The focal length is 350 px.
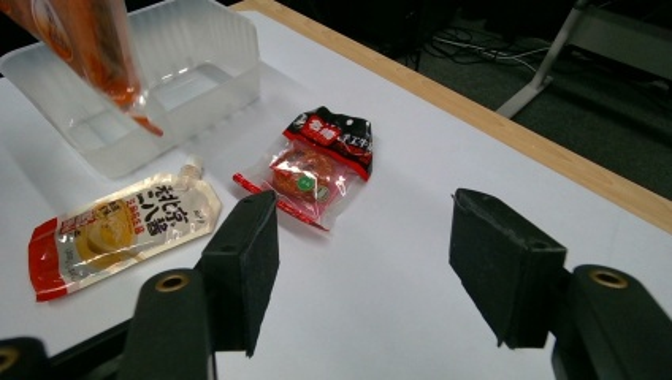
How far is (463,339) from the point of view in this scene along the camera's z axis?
27.8cm

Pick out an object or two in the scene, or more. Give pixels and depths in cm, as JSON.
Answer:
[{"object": "small red snack packet", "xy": [320, 167], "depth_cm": 36.2}, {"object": "flat spouted sauce pouch", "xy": [119, 230], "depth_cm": 31.2}]

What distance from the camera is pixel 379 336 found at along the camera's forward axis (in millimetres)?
278

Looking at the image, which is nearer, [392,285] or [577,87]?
[392,285]

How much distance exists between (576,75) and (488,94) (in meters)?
0.538

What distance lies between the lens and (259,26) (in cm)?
58.2

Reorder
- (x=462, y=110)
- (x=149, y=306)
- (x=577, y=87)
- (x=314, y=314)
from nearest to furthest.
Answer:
(x=149, y=306) < (x=314, y=314) < (x=462, y=110) < (x=577, y=87)

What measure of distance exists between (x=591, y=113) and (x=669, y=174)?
15.46 inches

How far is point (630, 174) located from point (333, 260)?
1.542 meters

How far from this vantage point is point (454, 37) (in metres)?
1.942

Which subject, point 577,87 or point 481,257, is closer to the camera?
point 481,257

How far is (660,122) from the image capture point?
1.542 meters

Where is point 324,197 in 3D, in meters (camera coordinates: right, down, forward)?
(-0.011, 0.007, 0.346)

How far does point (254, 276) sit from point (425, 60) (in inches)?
75.27

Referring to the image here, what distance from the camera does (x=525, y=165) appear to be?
400 mm

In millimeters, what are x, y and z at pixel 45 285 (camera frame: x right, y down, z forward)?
(-240, 79, 282)

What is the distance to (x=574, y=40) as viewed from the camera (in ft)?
4.732

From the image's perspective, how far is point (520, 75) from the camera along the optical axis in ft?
5.719
